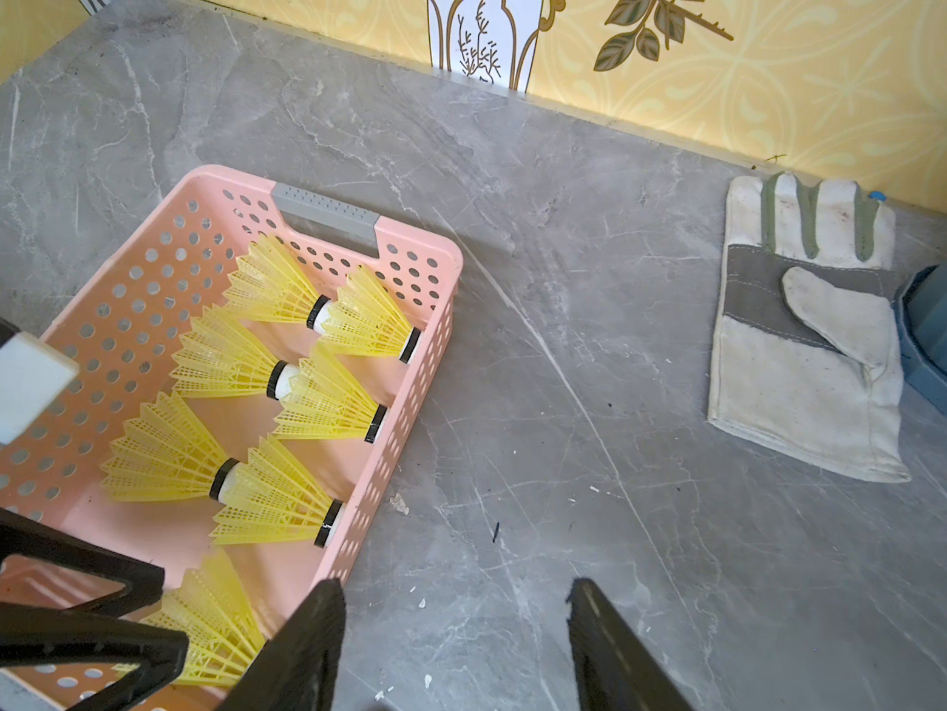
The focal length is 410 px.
Question: How far does the arm still need to advance before the fingertips are even with the work glove at x=803, y=329?
Answer: 0.242 m

Question: In order to align with the work glove at x=803, y=329, should the arm translate left or right?
Answer: Right

